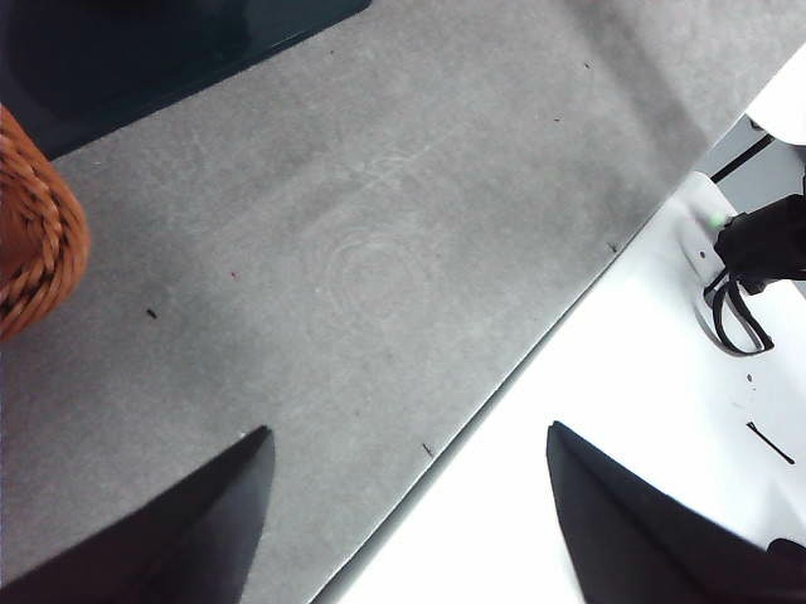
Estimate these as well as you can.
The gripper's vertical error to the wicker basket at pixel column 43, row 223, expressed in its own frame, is 1.0 inches up.
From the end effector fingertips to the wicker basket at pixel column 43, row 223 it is 6.6 inches.
